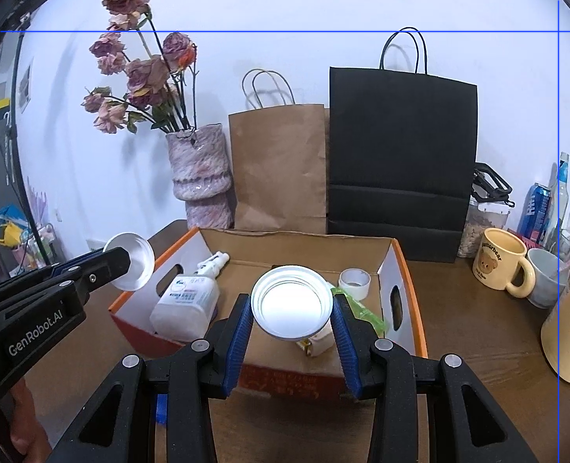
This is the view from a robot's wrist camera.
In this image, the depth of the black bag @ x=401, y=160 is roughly 33 centimeters.
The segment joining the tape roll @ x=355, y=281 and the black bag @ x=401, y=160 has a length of 20 centimeters.
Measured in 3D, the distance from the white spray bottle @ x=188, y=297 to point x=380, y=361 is 23 centimeters.
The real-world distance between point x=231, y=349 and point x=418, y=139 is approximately 37 centimeters.
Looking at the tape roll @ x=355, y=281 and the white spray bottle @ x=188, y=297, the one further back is the tape roll.
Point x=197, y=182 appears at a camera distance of 45 centimeters.
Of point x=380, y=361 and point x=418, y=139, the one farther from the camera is point x=418, y=139.
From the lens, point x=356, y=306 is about 26 centimeters away.
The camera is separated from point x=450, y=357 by 6 centimeters.
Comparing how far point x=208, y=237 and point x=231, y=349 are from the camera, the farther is point x=208, y=237.
